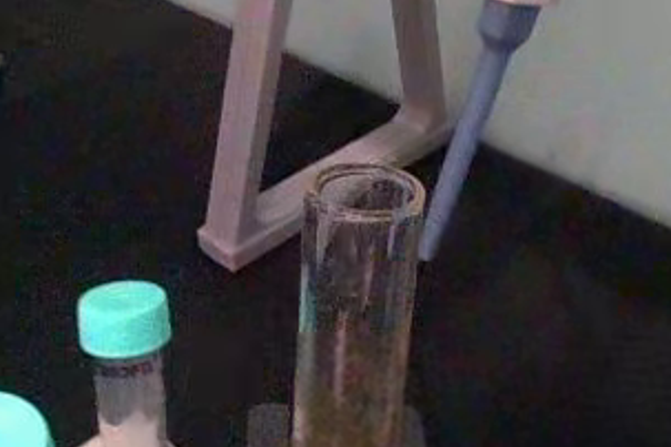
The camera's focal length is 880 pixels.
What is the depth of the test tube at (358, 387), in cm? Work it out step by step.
Real span ~ 1.6 cm
Edge pixels: (296, 382), (402, 392)
Span in pixels = sqrt((402 - 296)**2 + (392 - 382)**2) = 106 px
Distance from the camera = focal length * real span / span in pixels = 880 * 1.6 / 106 = 13.3 cm
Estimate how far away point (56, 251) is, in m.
0.419
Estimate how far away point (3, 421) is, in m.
0.179
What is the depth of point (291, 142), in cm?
49.9
